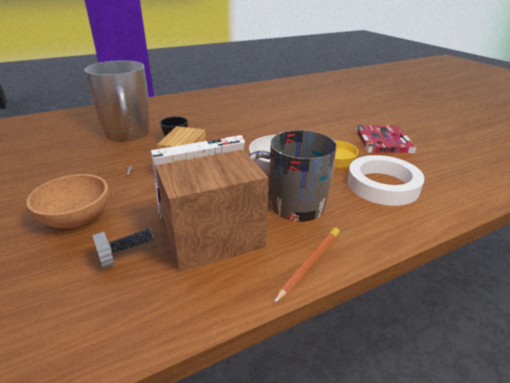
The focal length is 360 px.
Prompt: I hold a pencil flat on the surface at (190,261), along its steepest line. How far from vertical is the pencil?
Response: 0°

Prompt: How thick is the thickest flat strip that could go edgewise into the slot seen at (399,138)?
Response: 2 cm

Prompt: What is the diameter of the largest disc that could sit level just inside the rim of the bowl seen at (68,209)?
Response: 9 cm

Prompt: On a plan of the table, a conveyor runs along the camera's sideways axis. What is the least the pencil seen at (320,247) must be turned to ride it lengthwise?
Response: 54°

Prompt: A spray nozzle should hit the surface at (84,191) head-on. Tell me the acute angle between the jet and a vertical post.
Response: 55°

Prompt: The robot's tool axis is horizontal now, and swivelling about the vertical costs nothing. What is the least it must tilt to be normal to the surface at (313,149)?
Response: 1°

